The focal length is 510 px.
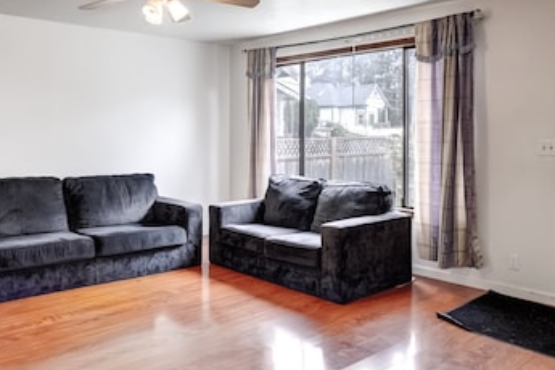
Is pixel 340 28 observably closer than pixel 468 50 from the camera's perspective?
No

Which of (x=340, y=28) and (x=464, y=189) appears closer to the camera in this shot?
(x=464, y=189)

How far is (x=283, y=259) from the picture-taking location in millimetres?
4225

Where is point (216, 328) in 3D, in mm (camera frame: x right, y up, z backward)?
(-408, -924, -3340)

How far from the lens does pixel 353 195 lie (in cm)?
454

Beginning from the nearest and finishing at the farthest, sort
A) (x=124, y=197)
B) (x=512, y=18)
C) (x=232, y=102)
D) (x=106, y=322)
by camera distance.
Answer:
(x=106, y=322), (x=512, y=18), (x=124, y=197), (x=232, y=102)

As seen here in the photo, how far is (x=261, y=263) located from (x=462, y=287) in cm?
165

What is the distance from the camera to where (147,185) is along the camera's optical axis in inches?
200

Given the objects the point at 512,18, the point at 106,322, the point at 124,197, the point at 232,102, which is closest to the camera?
the point at 106,322

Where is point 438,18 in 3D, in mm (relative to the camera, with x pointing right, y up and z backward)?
(1325, 1404, -4400)

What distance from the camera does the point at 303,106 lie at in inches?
227

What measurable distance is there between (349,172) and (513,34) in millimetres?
1943

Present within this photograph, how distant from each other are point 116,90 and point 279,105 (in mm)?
1857

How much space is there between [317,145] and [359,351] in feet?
9.41

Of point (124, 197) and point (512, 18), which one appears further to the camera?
point (124, 197)

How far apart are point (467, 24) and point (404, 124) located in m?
1.04

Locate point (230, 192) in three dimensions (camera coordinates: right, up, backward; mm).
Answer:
(-606, -82, -6417)

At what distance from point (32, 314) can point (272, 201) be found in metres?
2.40

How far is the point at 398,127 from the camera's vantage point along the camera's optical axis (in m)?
4.94

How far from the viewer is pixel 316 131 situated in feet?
18.5

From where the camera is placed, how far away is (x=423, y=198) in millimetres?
4561

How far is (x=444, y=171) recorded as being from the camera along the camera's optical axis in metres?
4.36

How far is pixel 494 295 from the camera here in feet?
14.0
